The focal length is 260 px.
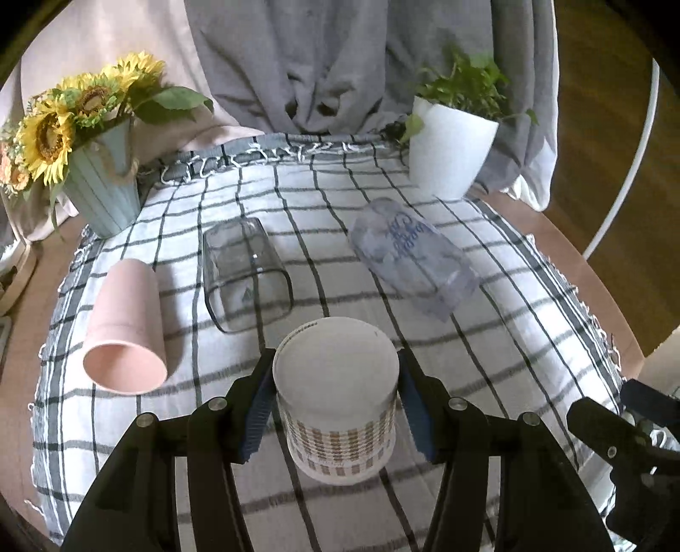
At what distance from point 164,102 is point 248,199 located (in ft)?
0.69

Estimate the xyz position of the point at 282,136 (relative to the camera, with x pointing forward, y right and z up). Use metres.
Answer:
(0.422, -0.103, 0.283)

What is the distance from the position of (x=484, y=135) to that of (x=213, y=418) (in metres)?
0.42

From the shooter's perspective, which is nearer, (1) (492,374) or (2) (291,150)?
(1) (492,374)

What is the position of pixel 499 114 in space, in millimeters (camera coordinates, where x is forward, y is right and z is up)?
(280, 251, 271)

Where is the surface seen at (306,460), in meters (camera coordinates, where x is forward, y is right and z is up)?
(0.117, -0.017, -0.092)

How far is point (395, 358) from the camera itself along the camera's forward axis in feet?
0.33

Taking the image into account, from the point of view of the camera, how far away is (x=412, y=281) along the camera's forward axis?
0.20 m

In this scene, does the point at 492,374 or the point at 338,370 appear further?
the point at 492,374

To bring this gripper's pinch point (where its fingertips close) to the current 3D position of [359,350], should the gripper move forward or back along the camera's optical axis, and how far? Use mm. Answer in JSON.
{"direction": "back", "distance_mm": 29}

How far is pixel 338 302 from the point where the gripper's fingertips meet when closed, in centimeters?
10.8

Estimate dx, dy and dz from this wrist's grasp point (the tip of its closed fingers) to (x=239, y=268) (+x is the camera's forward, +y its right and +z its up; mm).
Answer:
(46, -70, 49)

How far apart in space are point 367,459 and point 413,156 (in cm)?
41.7

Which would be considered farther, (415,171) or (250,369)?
(415,171)

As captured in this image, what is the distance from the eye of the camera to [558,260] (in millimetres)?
325

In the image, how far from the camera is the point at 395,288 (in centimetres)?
23.5

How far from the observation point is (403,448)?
155 mm

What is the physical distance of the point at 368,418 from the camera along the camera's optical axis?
0.287ft

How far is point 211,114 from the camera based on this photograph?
1.136ft

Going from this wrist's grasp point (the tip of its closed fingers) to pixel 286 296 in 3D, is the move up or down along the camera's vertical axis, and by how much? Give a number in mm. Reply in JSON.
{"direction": "up", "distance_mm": 27}

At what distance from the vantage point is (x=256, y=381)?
0.09 meters

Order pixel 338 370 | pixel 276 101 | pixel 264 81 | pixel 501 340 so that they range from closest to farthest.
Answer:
1. pixel 338 370
2. pixel 501 340
3. pixel 264 81
4. pixel 276 101

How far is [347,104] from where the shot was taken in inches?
14.77

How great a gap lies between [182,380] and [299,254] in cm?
17.3

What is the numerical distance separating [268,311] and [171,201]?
28.4cm

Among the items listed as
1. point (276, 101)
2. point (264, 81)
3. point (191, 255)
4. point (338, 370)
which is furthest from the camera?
point (276, 101)
